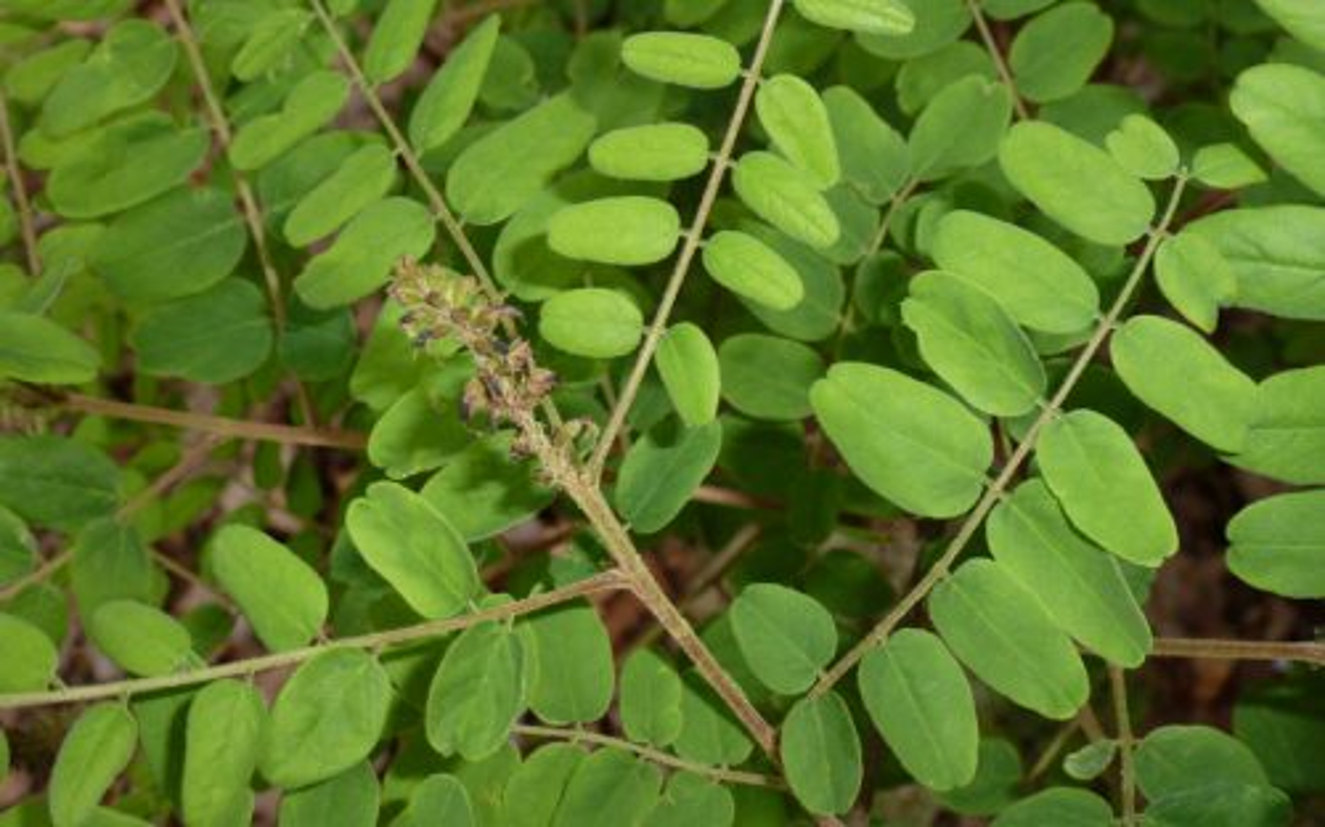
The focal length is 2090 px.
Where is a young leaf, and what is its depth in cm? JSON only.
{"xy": [904, 438], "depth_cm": 40.4}
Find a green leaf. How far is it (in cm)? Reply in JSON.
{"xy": [1066, 576], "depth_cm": 40.1}
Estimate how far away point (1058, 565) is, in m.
0.402
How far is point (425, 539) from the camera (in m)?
0.401
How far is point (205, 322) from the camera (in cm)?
52.7
